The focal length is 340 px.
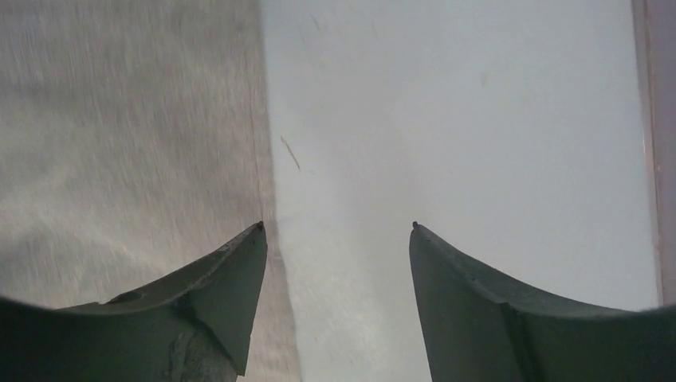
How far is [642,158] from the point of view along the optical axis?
27.0cm

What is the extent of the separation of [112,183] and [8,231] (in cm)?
8.4

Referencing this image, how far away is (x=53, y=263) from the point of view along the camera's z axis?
0.25 metres

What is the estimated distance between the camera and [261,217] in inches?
10.02

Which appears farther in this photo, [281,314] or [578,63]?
[281,314]

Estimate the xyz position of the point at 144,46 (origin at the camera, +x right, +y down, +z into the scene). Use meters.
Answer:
(-0.119, -0.088, 0.207)

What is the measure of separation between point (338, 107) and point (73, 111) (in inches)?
6.63

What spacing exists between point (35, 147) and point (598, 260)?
0.44 m

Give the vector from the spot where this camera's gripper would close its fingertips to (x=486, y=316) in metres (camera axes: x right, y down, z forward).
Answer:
(0.032, 0.010, -0.078)

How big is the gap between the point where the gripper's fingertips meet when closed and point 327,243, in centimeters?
12.1

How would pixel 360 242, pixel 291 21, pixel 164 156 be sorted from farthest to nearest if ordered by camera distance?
pixel 360 242 → pixel 164 156 → pixel 291 21

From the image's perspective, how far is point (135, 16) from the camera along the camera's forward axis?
7.91 inches

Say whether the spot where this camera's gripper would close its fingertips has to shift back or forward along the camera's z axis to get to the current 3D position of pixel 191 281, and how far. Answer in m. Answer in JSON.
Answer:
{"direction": "back", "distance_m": 0.064}

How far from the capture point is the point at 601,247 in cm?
29.7

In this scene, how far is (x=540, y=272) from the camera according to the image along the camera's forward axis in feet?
0.98

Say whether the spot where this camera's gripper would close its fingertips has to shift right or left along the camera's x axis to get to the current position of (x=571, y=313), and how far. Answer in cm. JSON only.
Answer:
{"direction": "right", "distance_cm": 4.1}

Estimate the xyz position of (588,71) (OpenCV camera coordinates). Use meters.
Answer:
(0.175, -0.085, 0.240)

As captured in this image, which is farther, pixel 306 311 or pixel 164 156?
pixel 306 311

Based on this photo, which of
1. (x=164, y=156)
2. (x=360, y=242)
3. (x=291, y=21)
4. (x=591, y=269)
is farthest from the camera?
(x=591, y=269)

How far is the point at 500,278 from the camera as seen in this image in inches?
3.54

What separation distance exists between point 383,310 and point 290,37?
8.93 inches

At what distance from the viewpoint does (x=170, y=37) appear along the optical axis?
0.678 ft

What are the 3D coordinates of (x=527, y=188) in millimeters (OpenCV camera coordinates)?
(146, -2, 269)

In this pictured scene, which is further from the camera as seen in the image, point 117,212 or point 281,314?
point 281,314

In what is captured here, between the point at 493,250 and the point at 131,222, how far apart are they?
0.928ft

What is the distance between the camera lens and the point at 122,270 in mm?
258

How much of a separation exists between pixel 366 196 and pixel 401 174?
31 millimetres
